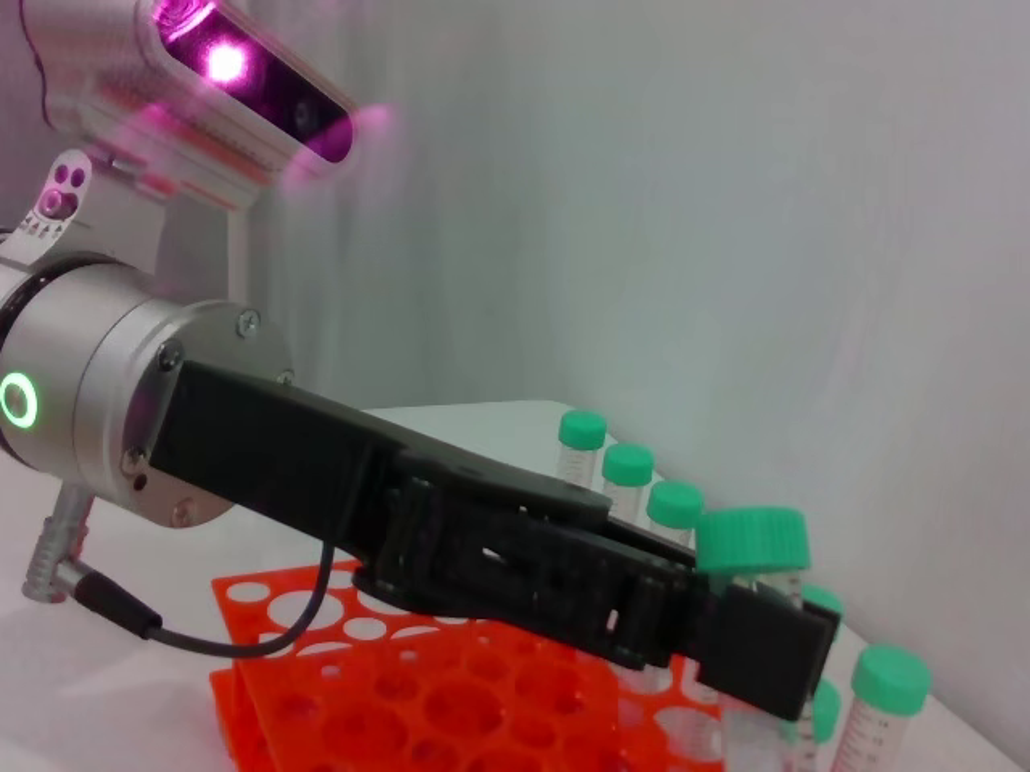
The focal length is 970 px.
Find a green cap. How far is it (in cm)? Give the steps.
Pixel: (892, 679)
Edges: (877, 709), (906, 651)
Size in pixels = √((906 − 877)² + (709 − 651)²) = 65 px
True size ≈ 2.0 cm
Distance = focal length × true size / size in pixels = 970 × 2.0 / 65 = 29.8 cm
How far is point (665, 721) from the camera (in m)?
0.366
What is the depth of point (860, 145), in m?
0.508
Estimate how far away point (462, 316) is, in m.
0.903
